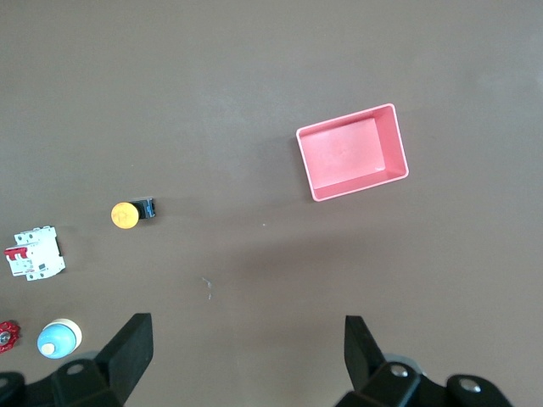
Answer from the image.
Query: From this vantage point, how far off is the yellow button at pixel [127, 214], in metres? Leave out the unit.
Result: 0.468
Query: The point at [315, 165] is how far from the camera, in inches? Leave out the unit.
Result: 21.2
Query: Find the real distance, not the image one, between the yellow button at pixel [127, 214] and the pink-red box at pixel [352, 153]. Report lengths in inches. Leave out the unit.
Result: 14.1
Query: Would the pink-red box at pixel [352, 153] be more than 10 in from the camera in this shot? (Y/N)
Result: Y
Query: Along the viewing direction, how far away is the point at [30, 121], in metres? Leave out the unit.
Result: 0.525
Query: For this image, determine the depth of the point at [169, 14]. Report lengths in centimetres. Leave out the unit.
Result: 50.5
